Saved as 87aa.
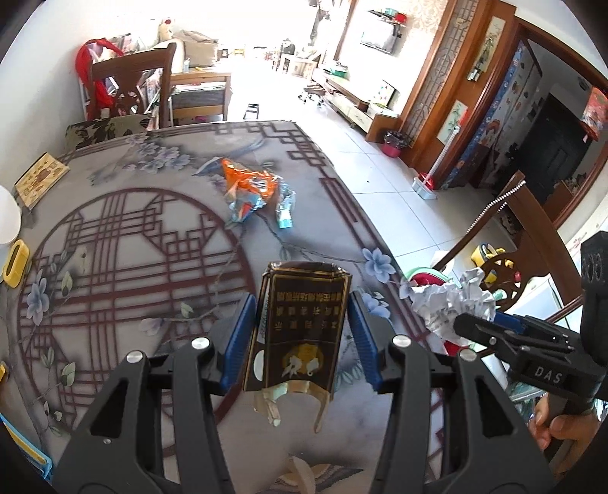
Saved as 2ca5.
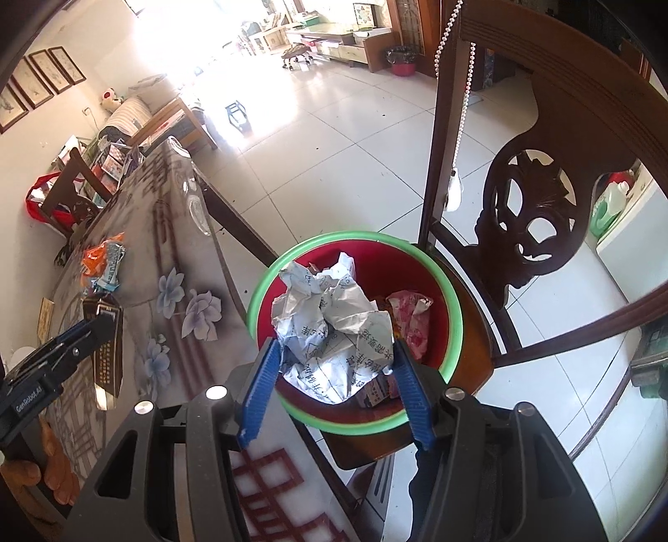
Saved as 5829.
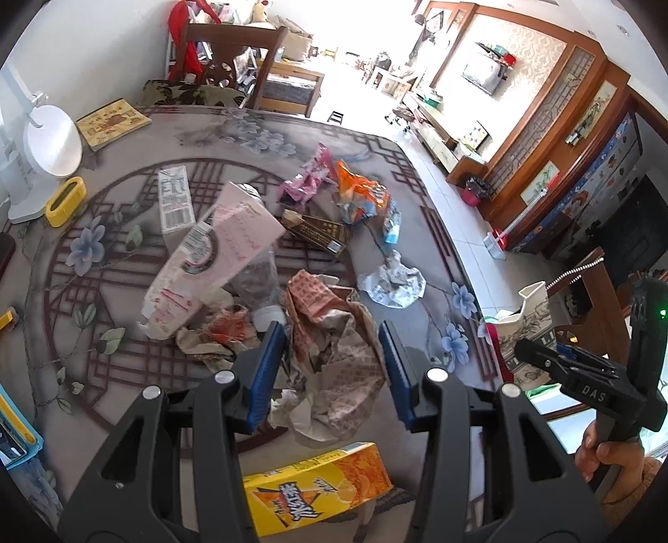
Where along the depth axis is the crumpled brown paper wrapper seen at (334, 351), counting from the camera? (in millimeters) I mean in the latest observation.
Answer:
105
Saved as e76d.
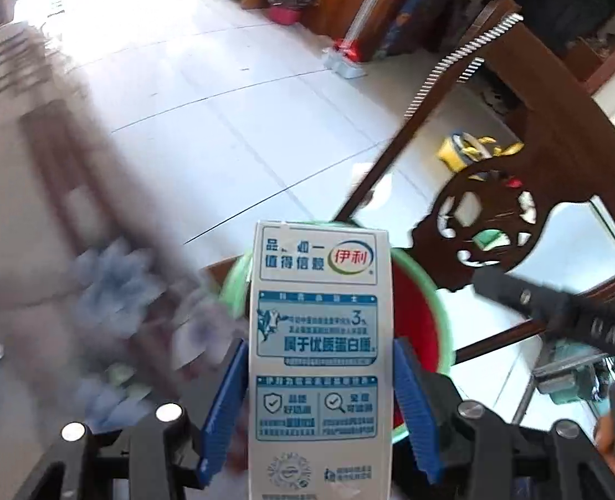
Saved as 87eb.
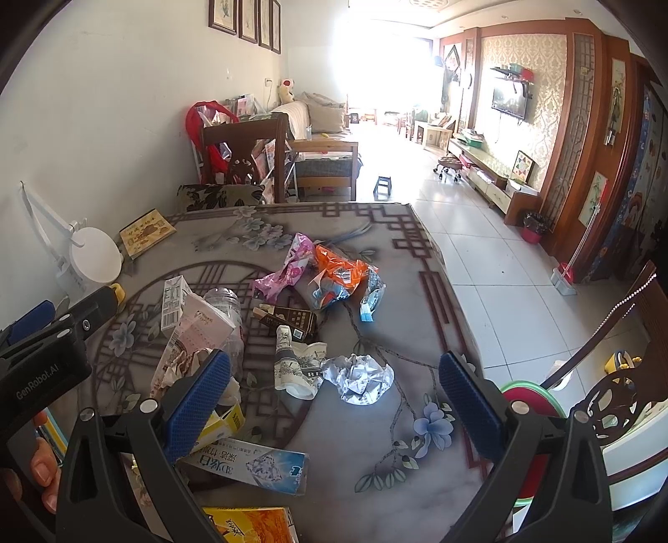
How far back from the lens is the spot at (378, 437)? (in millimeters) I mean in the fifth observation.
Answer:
248
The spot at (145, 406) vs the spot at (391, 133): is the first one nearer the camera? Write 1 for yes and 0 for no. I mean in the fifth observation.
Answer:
1
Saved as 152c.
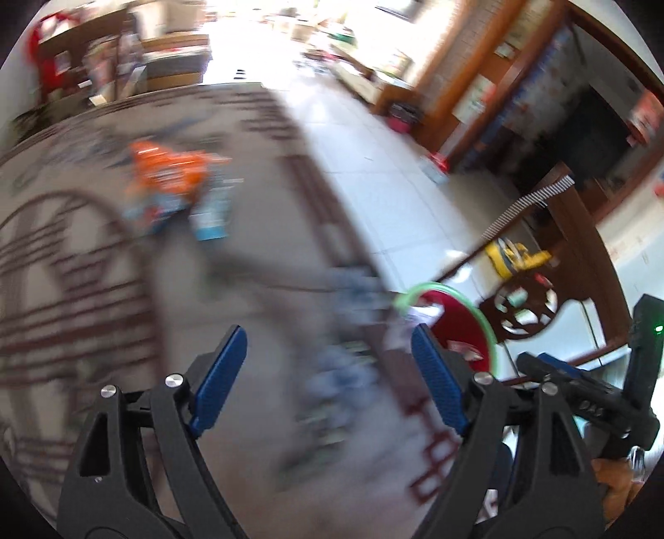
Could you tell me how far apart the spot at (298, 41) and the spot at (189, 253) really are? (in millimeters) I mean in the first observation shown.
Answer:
5180
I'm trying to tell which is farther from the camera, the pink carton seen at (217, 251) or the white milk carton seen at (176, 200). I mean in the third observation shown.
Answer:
white milk carton
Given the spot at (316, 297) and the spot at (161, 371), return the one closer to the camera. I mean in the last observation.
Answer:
spot at (161, 371)
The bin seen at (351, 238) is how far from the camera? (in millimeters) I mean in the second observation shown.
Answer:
333
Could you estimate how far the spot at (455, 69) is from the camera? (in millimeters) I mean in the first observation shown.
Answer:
1409
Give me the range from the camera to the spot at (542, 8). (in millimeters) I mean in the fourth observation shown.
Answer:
2119
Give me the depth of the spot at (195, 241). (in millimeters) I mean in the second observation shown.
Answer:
299
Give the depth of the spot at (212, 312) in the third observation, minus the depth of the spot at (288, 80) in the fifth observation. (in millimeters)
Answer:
-2144
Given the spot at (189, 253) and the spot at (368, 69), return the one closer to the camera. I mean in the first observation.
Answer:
spot at (189, 253)
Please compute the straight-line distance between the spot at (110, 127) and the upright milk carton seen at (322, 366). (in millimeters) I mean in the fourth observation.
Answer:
1407
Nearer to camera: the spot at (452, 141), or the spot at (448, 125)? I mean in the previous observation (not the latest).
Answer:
spot at (452, 141)
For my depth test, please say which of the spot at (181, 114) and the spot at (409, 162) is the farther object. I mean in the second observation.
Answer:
spot at (181, 114)
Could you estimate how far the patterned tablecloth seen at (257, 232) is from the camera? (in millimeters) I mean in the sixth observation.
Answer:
263
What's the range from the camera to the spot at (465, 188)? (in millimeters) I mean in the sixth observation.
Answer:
2076
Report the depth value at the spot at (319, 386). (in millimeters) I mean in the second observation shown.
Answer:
109
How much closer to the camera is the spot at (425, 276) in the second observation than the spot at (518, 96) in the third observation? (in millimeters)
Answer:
1452
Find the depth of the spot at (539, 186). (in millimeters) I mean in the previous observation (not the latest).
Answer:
1888
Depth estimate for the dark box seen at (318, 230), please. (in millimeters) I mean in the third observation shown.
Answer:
323
